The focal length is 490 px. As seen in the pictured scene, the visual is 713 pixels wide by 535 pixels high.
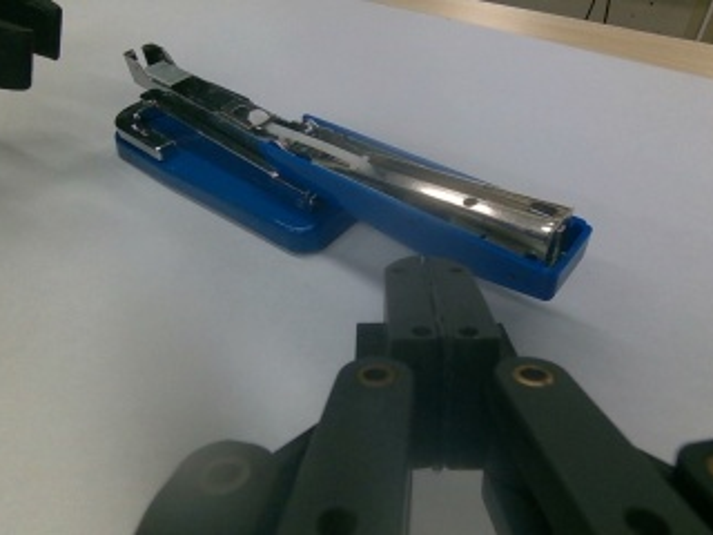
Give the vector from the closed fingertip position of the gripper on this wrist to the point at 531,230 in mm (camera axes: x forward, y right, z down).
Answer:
(11, 31, -16)

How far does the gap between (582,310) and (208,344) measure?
12.0 centimetres

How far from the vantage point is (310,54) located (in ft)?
0.98

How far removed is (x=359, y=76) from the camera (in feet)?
0.90

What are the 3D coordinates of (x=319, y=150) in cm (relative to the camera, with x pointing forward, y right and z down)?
(17.0, -1.3, -4.1)

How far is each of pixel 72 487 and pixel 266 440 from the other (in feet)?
0.17

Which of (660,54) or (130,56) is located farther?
(660,54)

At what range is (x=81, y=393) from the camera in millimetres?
149

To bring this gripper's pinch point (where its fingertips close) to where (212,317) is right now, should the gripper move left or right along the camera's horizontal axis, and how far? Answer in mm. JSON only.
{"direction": "left", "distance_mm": 62}

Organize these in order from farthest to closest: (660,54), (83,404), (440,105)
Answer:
(660,54) > (440,105) > (83,404)

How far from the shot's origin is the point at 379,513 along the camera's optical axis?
0.04m

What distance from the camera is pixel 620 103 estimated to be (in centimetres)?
23.3

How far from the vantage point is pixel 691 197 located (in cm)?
18.3

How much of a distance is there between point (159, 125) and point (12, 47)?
0.06m

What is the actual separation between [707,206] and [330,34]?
244 millimetres

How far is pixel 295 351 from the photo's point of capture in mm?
152

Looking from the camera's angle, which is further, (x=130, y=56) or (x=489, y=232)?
(x=130, y=56)

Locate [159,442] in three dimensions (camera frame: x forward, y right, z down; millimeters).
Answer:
(136, -54, 48)

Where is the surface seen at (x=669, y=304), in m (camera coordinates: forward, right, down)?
(0.150, 0.101, 0.012)

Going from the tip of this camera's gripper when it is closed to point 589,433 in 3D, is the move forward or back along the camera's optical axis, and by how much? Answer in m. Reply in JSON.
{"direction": "back", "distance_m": 0.058}

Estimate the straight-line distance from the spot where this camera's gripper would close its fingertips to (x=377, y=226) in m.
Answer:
0.05

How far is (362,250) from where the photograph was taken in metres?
0.18

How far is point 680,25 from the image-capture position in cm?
111.8

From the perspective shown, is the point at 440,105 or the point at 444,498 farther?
the point at 440,105

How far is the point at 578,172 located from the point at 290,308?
0.13 m

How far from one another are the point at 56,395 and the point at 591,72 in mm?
284

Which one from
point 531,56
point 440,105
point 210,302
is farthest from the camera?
point 531,56
